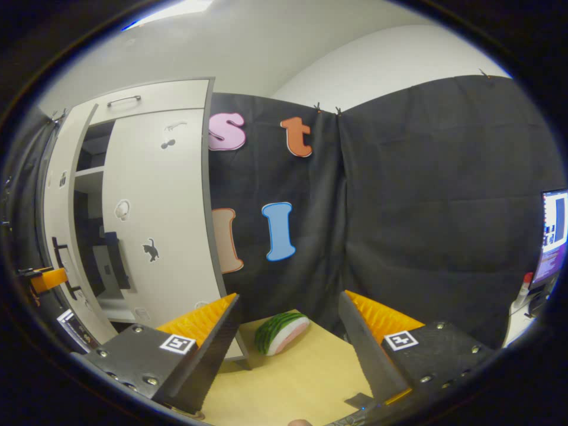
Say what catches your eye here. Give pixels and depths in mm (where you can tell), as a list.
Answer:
- light wooden table (292, 378)
- watermelon-slice toy (281, 331): 653 mm

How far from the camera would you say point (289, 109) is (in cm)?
94.9

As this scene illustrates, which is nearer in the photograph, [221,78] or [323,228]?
[323,228]

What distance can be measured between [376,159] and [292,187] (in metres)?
0.468

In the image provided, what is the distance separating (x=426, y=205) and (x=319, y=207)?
530 millimetres

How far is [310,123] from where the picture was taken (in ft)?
3.256

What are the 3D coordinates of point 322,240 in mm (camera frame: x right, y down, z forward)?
(202, 162, 965)

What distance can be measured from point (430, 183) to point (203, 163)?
2.752 ft

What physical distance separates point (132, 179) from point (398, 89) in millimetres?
1359

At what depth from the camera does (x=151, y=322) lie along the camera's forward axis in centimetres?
31.4

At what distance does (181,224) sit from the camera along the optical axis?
14.65 inches

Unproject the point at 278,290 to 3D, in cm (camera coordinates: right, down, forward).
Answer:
(-2.8, 46.1, 92.0)

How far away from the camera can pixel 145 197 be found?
0.338m

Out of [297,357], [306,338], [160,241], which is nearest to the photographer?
[160,241]

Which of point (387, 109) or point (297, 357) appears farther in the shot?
point (387, 109)

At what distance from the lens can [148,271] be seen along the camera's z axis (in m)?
0.330

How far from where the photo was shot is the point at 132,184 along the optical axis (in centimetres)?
32.2

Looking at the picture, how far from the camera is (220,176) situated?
2.589ft
